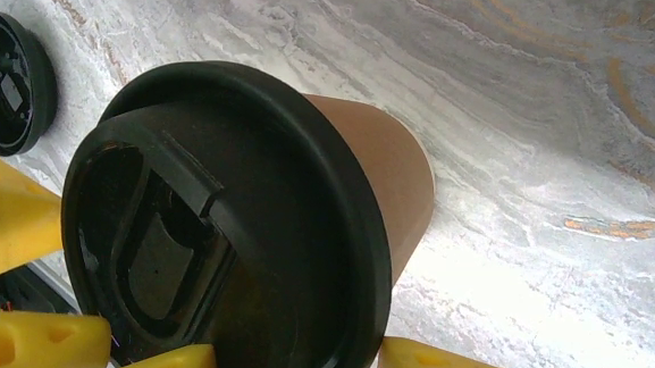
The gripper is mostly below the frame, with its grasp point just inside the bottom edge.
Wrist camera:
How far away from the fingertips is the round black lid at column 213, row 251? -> 30 mm
